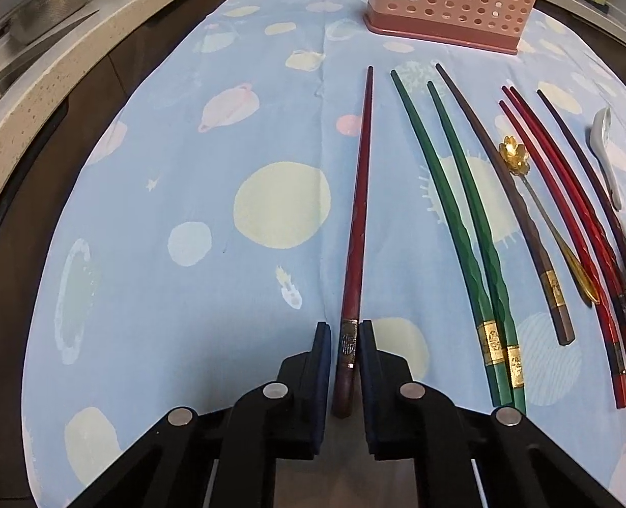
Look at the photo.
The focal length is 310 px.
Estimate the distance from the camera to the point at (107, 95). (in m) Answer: About 0.297 m
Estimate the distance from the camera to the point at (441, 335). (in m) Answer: About 0.122 m
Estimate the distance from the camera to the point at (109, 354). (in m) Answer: About 0.123 m
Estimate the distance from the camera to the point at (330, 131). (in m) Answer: About 0.181 m
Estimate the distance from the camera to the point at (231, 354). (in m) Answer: About 0.123 m
